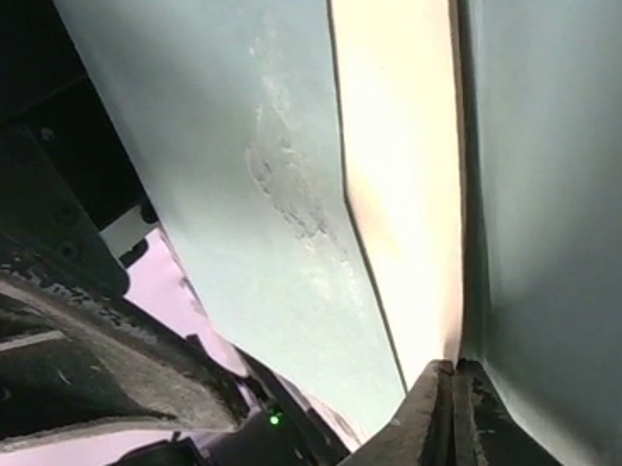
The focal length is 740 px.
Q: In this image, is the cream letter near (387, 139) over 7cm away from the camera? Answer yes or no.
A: Yes
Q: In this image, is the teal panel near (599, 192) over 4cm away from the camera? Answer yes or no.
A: Yes
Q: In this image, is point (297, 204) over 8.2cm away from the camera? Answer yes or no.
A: Yes
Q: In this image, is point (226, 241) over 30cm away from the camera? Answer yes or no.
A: No
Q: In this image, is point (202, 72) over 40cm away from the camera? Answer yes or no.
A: No
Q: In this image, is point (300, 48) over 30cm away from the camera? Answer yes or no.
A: No
